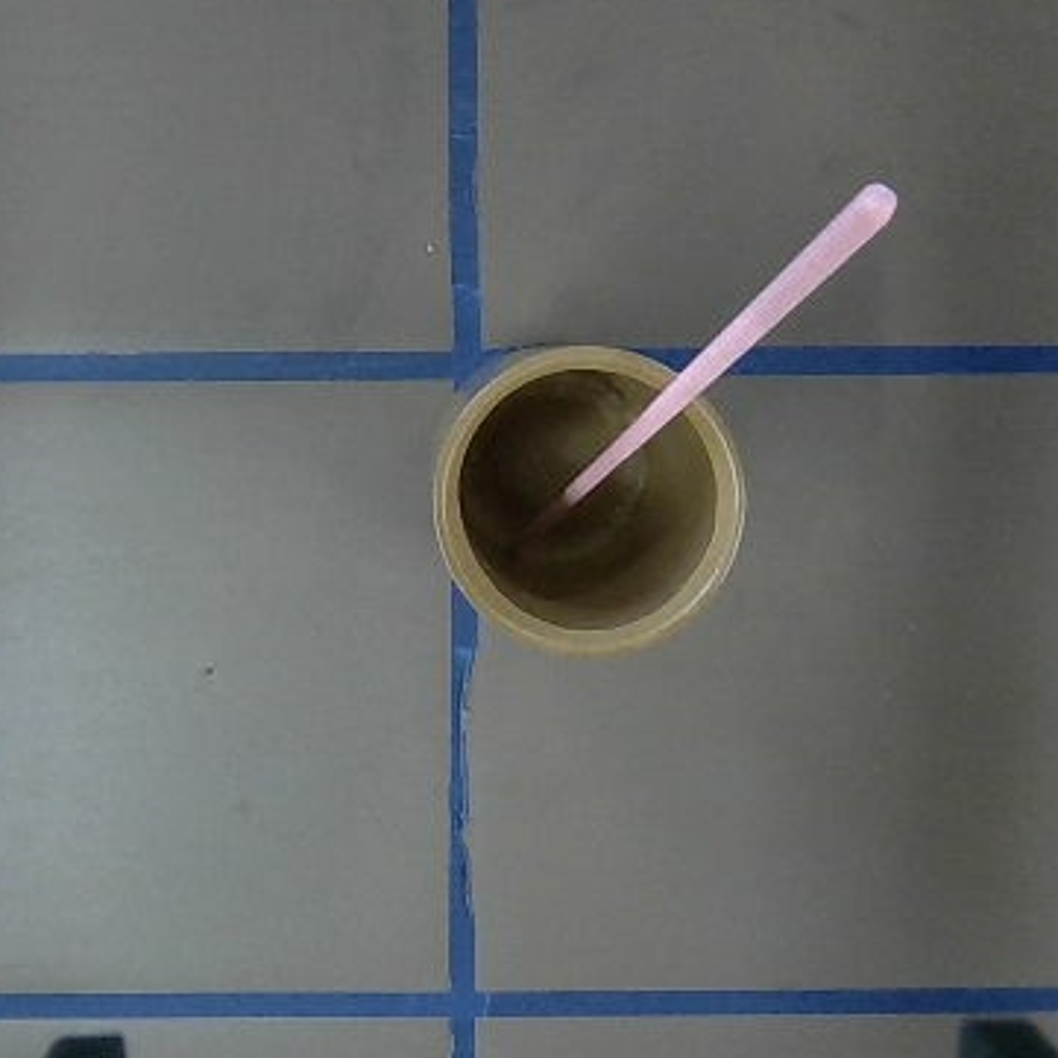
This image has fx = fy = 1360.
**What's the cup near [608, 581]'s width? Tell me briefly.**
The cup near [608, 581] has a width of 8.1 cm.

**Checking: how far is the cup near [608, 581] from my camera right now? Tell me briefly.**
Along the camera's viewing axis, the cup near [608, 581] is 43.5 cm out.

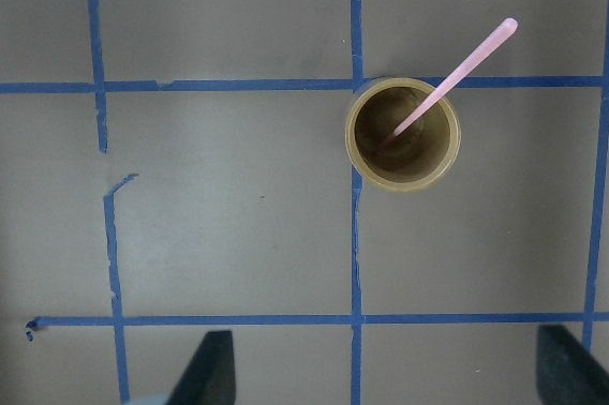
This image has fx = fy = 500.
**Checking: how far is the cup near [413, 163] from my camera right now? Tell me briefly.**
Along the camera's viewing axis, the cup near [413, 163] is 42.7 cm out.

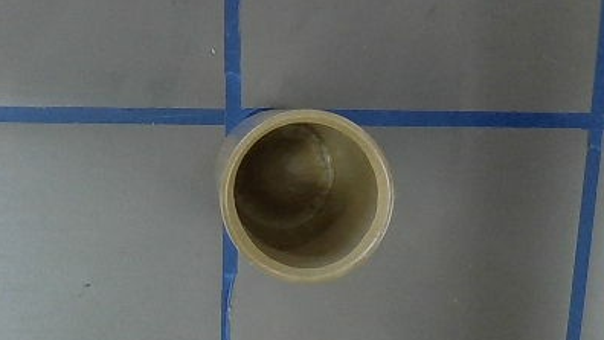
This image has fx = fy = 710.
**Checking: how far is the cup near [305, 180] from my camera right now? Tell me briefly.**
Along the camera's viewing axis, the cup near [305, 180] is 44.5 cm out.

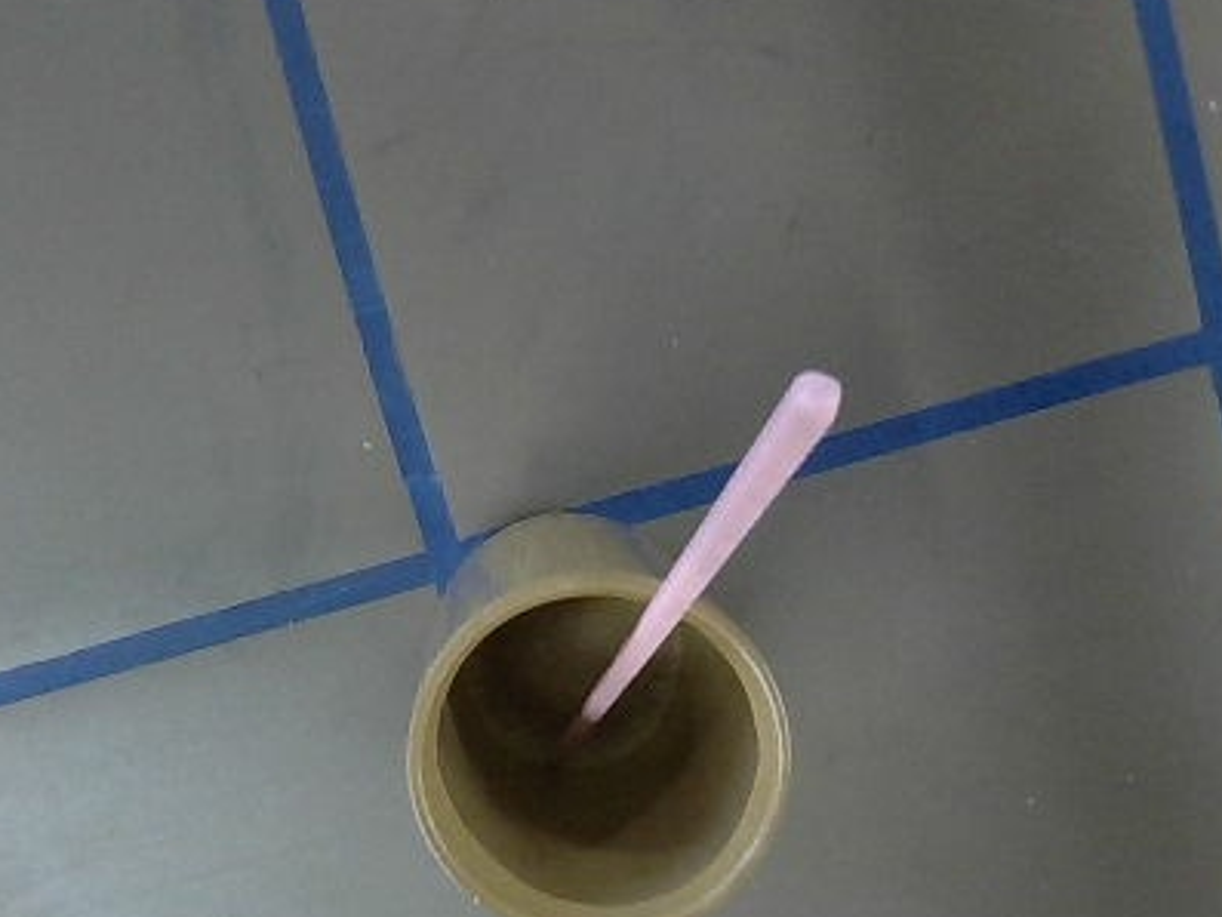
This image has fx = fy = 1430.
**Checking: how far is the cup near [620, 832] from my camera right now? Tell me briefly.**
Along the camera's viewing axis, the cup near [620, 832] is 36.7 cm out.

